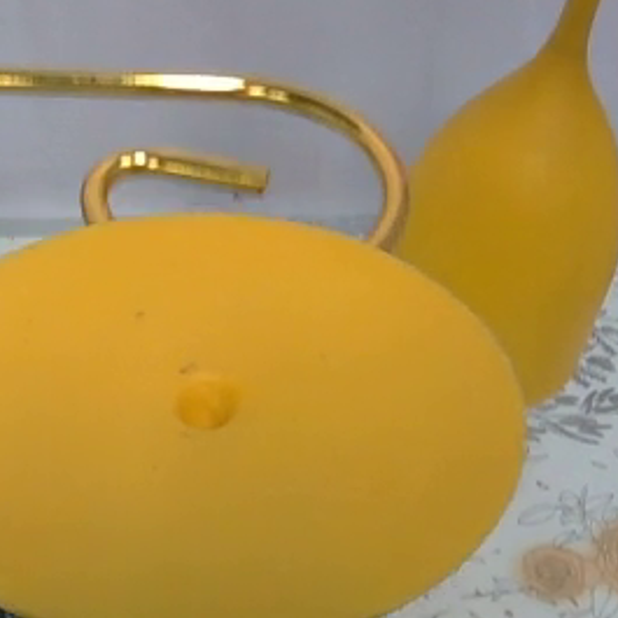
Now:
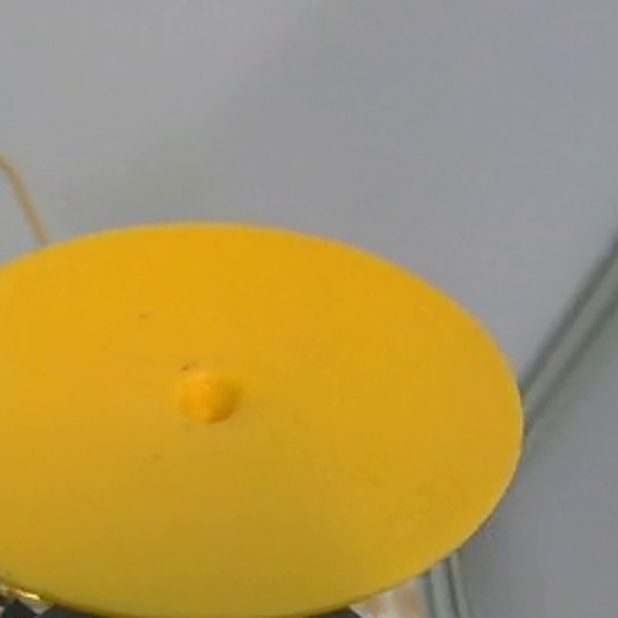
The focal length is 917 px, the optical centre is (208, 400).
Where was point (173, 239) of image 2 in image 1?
moved
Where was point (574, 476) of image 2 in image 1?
out of view
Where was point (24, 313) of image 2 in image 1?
moved
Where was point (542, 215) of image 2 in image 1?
out of view
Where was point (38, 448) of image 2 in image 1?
moved
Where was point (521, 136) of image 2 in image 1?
out of view
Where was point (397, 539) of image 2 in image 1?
moved
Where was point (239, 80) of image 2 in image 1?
out of view
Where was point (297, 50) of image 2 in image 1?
out of view
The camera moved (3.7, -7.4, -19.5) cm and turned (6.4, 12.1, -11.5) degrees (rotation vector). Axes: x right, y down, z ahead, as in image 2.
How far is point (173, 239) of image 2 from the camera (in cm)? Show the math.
Same point in image 1: it moved, so can't triangulate
Estimated depth ~ 12.8 cm
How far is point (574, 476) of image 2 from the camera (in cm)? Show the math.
Same point in image 1: out of view, so can't triangulate
Estimated depth ~ 68.1 cm
